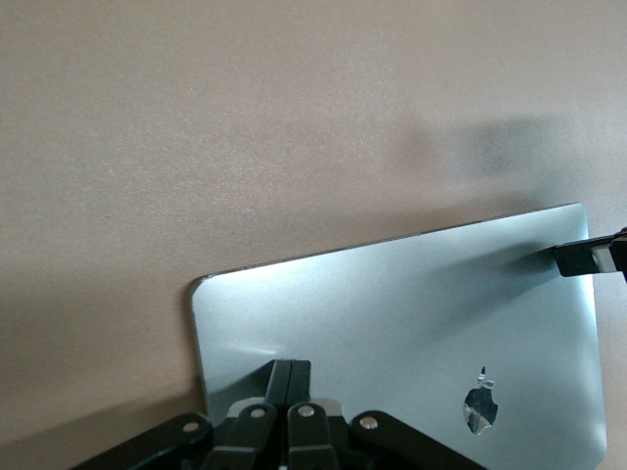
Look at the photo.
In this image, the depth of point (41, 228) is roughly 4.9 inches.
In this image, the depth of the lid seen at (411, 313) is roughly 8.0 inches.
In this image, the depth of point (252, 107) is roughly 6.5 inches.
